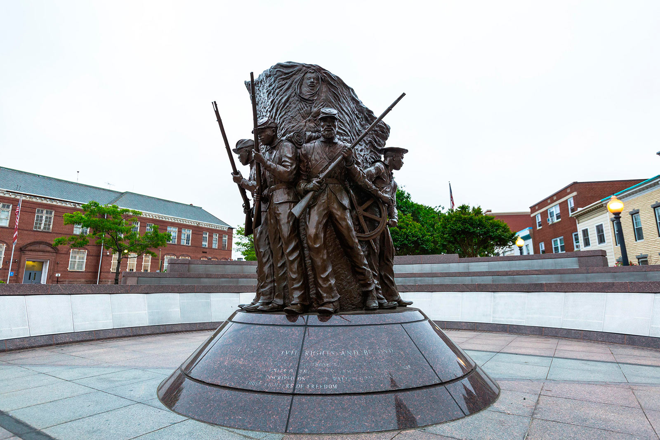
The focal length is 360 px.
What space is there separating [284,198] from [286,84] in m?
2.43

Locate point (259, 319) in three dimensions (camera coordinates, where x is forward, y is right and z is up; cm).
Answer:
(467, -91, -128)

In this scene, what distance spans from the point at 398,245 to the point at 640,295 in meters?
23.8

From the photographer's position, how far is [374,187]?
5895 millimetres

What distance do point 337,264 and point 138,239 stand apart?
35.6 metres

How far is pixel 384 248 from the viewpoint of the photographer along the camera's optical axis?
617 cm

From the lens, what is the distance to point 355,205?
5.74 metres

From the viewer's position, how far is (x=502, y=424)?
3330 millimetres

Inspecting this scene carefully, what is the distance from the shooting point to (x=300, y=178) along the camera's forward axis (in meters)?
5.59

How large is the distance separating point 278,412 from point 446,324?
9630mm

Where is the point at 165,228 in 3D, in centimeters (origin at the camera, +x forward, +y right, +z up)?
(4938, -2227, -117)

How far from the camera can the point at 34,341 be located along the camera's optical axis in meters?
7.88

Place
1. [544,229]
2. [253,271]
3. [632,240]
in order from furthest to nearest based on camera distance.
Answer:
[544,229] > [632,240] > [253,271]

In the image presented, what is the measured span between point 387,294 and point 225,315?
757cm

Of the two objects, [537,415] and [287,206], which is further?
[287,206]

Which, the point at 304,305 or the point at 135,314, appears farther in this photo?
the point at 135,314

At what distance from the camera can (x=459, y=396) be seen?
12.5 feet

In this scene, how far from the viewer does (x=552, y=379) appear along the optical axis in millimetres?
5066

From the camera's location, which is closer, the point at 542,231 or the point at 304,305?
the point at 304,305

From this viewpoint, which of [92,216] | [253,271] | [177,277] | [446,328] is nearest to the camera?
[446,328]

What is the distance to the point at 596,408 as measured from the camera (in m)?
3.74

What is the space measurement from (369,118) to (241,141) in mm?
2645

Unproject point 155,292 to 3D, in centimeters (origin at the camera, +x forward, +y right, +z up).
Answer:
(1063, -508, -213)
